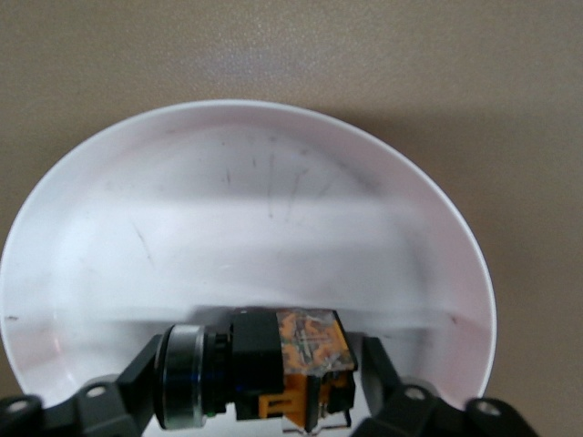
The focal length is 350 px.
how far is the hand from the plate seen at (199,209) at the finger tips Answer: Around 0.075 m
